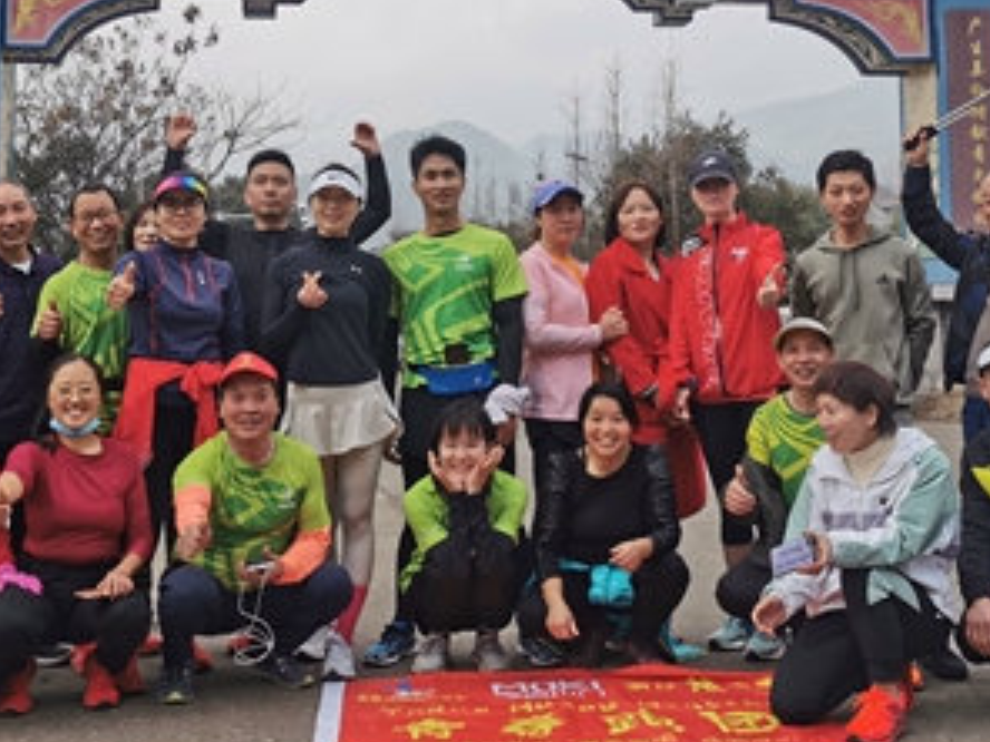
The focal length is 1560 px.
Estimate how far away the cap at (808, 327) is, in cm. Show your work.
Edges: (774, 336), (832, 333)
Real size: about 18.3 cm
Size in pixels = sqrt((832 - 774)^2 + (336 - 333)^2) = 58 px
Distance from the camera = focal length * real size / size in pixels = 1560 * 18.3 / 58 = 492.2 cm
